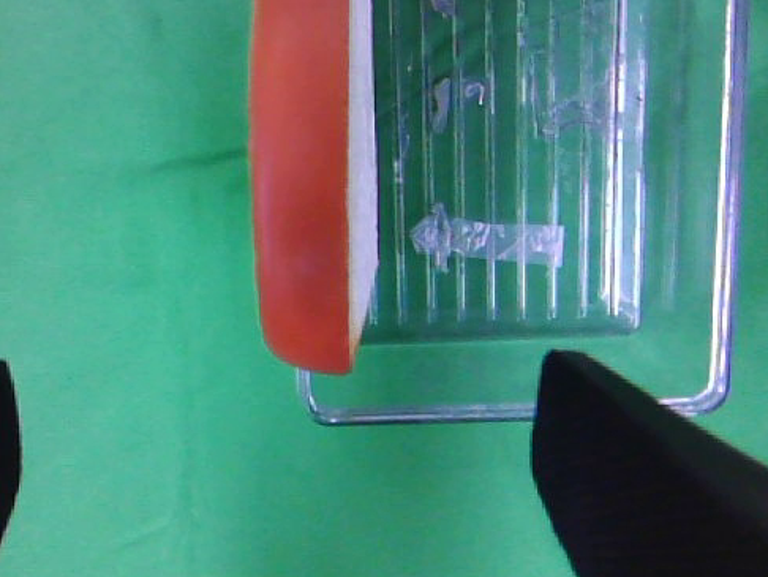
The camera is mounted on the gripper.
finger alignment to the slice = right 0.01 m / up 0.03 m
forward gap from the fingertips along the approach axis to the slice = 0.04 m
